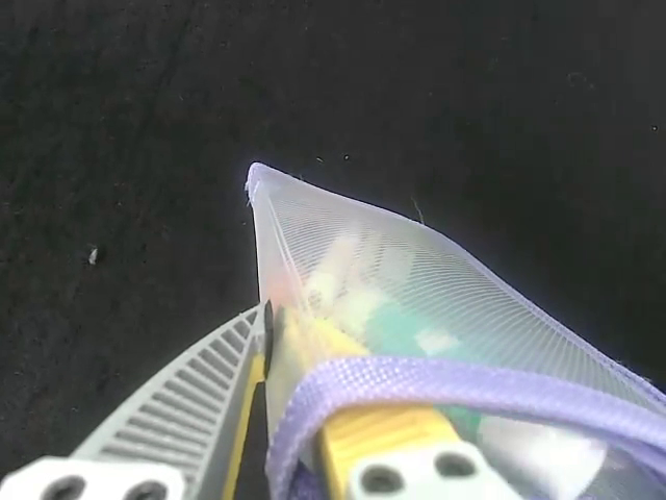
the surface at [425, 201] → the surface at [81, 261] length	20.3 cm.
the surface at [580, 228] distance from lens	32.6 cm.
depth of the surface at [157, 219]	26.6 cm.
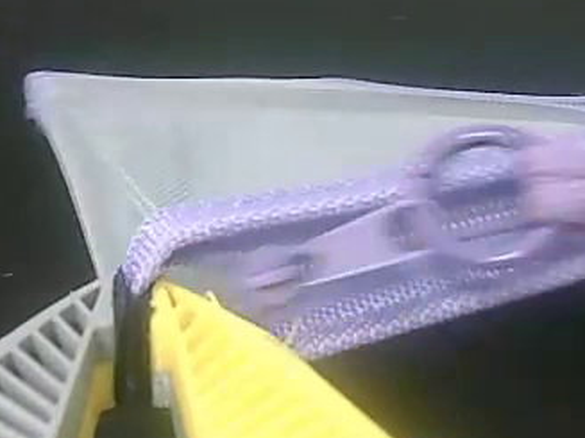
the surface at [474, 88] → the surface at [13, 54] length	21.4 cm.
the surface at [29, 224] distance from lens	29.2 cm.
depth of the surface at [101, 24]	39.6 cm.
